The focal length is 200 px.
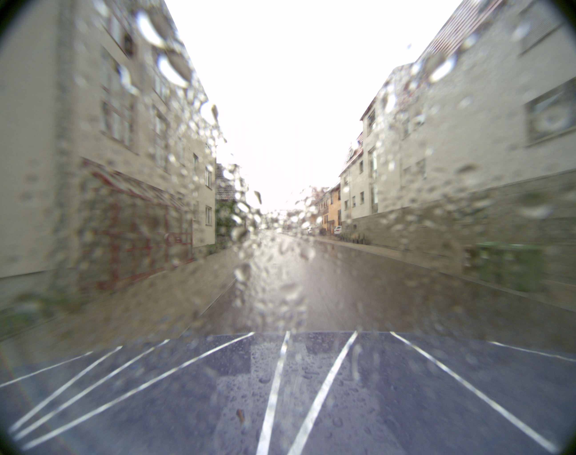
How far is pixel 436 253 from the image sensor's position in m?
9.66

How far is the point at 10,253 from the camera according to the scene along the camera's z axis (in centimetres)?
342

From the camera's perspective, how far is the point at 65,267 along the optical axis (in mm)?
4171

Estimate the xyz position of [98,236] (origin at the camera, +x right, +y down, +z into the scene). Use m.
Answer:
(-4.10, 0.15, 4.35)

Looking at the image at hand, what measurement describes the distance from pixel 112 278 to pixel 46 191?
2068 mm

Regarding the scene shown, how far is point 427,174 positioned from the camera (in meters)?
10.1

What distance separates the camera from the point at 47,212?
4.00 meters

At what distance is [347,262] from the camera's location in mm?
9424

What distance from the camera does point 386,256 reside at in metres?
11.1

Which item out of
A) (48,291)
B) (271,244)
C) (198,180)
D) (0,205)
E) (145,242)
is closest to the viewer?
(0,205)

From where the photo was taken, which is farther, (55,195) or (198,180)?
(198,180)

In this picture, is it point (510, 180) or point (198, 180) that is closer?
point (510, 180)

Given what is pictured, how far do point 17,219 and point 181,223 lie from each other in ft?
14.5

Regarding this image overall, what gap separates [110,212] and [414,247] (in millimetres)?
12866

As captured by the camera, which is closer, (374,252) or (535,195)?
(535,195)

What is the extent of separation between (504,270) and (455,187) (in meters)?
4.89

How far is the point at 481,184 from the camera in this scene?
7.35m

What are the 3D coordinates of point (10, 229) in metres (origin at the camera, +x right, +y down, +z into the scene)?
(-4.73, -0.01, 3.43)

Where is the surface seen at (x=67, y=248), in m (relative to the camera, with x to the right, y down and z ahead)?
(-4.60, 0.38, 4.19)

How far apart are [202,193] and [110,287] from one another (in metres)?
9.75

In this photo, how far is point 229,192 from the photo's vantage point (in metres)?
21.5

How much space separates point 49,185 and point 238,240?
1640 centimetres

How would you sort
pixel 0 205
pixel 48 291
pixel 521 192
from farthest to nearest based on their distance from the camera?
pixel 521 192 → pixel 48 291 → pixel 0 205
